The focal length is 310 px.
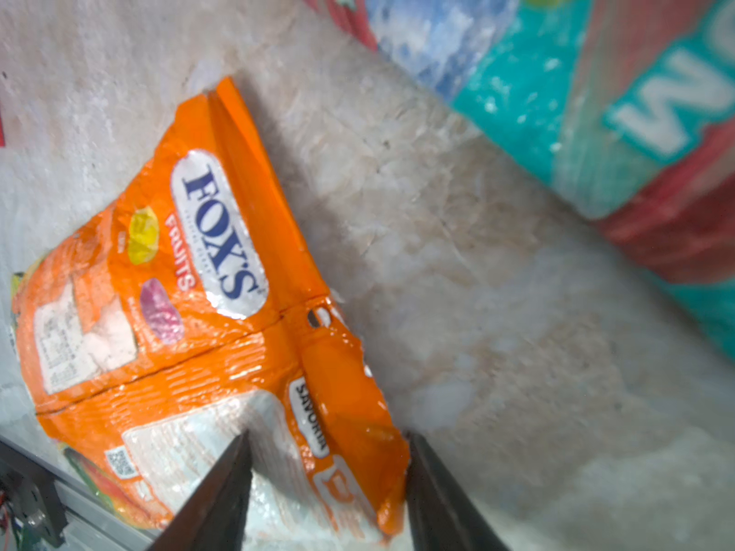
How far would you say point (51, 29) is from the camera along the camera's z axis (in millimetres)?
98

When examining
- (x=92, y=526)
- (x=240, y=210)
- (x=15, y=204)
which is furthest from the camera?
(x=92, y=526)

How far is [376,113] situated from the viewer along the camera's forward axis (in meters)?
0.076

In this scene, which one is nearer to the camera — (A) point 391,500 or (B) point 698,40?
(B) point 698,40

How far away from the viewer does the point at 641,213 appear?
2.16 inches

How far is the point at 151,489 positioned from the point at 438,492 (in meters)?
0.097

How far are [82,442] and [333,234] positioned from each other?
0.116 m

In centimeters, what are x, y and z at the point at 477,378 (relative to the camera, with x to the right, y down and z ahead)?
(2.8, 2.6, 8.7)

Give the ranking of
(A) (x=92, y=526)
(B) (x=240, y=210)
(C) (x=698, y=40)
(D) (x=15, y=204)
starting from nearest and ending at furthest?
(C) (x=698, y=40)
(B) (x=240, y=210)
(D) (x=15, y=204)
(A) (x=92, y=526)

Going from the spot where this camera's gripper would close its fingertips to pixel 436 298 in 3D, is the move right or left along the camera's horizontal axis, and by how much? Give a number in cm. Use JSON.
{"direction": "right", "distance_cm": 3.1}

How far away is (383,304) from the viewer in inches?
3.49

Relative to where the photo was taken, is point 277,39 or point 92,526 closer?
point 277,39

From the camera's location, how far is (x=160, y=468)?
0.302ft

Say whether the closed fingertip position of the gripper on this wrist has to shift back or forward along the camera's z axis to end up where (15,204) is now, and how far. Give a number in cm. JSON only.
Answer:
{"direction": "forward", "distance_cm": 3.9}

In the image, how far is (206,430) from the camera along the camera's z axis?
0.271 feet

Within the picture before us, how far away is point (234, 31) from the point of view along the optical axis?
3.15 inches

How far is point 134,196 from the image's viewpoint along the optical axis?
77 millimetres

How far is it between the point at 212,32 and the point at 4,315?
221 mm

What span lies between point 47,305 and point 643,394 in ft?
0.548

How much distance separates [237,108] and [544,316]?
0.288 feet

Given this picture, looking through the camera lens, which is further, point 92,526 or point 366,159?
point 92,526

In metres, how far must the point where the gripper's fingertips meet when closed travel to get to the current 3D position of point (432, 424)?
0.033

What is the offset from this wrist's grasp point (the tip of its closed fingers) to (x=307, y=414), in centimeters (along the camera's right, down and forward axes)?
(-0.2, -1.7, -1.6)

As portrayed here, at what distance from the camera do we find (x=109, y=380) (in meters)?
0.085

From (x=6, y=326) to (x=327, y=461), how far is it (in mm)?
240

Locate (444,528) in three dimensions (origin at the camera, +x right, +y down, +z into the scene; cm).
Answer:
(1.5, 4.9, 6.7)

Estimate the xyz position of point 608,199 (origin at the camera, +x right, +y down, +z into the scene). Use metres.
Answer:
(0.038, -0.011, 0.055)
